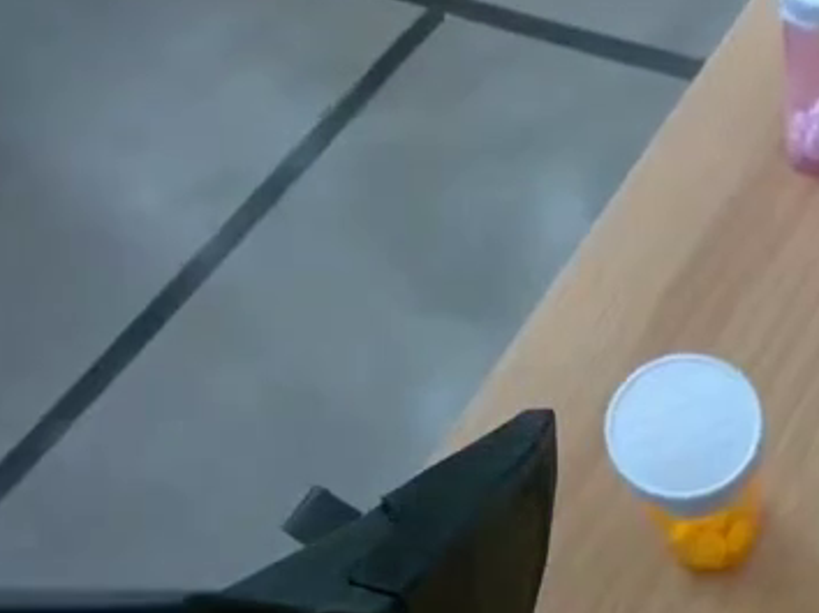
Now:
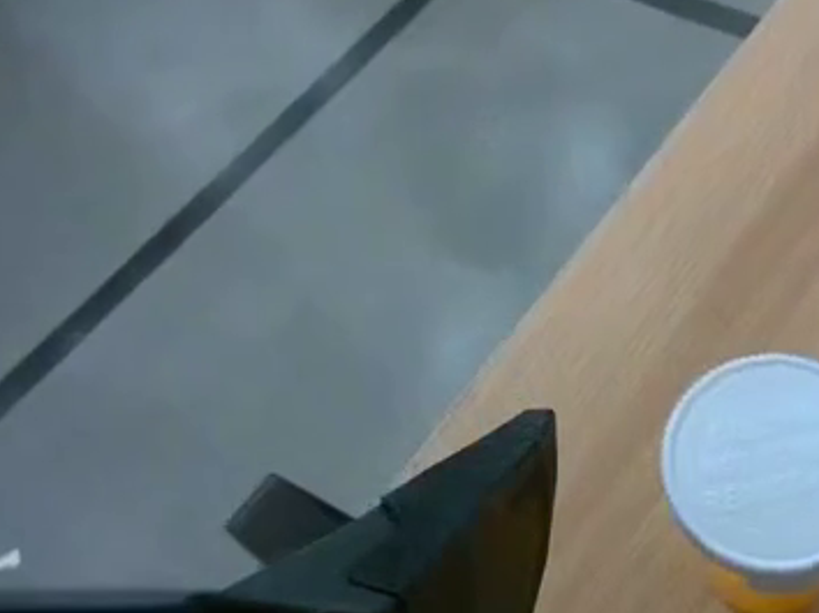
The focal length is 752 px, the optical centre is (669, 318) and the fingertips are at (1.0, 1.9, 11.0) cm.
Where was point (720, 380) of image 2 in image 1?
[646, 376]
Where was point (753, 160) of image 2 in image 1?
[684, 208]
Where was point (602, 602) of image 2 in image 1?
[584, 569]
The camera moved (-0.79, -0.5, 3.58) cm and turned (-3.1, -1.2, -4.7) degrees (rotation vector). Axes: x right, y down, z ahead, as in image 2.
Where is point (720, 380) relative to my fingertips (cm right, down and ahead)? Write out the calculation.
In image 1: (646, 376)
Lens distortion: small
Corrected for the turn = (646, 376) rotated by (3.1, 1.2, 4.7) degrees = (659, 334)
Shift in x = 659 − 720 = -61 px
Pixels from centre = 659 − 669 = -10 px
Depth = (focal length × move right − pixels from centre × move ahead) / shift = (752 × (-0.79) − (-10) × 3.58) / (-61) = (-594.08 − (-35.8)) / (-61) = -558.28 / (-61) = 9.2 cm
Right of the camera = (x − centre x) × depth / focal length = (720 − 669) × 9.2 / 752 = 0.6 cm
Down from the camera = (y − centre y) × depth / focal length = (380 − 318) × 9.2 / 752 = 0.8 cm
From the fingertips = (right, down, depth) − fingertips = (0.6, 0.8, 9.2) − (1.0, 1.9, 11.0) = (-0.4, -1.1, -1.8) cm
Between the fingers? maybe
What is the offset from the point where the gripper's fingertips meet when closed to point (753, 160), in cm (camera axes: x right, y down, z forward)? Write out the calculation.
In image 1: (684, 208)
Lens distortion: small
Corrected for the turn = (684, 208) rotated by (3.1, 1.2, 4.7) degrees = (711, 168)
Shift in x = 711 − 753 = -42 px
Pixels from centre = 711 − 669 = 42 px
Depth = (focal length × move right − pixels from centre × move ahead) / shift = (752 × (-0.79) − 42 × 3.58) / (-42) = (-594.08 − 150.36) / (-42) = -744.44 / (-42) = 17.7 cm
Right of the camera = (x − centre x) × depth / focal length = (753 − 669) × 17.7 / 752 = 2.0 cm
Down from the camera = (y − centre y) × depth / focal length = (160 − 318) × 17.7 / 752 = -3.7 cm
From the fingertips = (right, down, depth) − fingertips = (2.0, -3.7, 17.7) − (1.0, 1.9, 11.0) = (1.0, -5.6, 6.7) cm
Between the fingers? no
